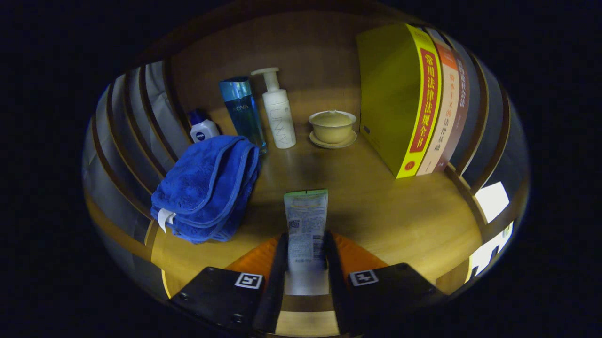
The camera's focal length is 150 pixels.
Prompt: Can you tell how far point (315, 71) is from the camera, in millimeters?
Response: around 244 millimeters

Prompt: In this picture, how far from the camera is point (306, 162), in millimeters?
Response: around 303 millimeters

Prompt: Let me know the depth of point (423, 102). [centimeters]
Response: around 12.9 centimeters

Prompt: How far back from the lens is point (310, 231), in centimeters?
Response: around 12.1 centimeters

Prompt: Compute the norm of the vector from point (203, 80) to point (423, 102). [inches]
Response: around 15.6 inches

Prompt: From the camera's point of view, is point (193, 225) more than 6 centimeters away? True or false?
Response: true

